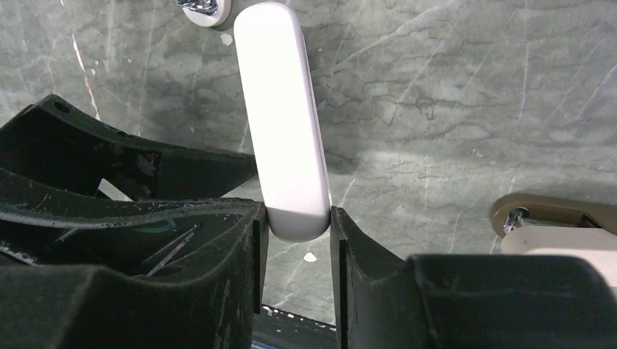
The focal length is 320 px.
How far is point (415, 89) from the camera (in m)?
0.16
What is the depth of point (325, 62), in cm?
16.8
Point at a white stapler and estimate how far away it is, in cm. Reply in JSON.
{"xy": [280, 109], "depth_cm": 13.3}
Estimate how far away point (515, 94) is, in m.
0.15
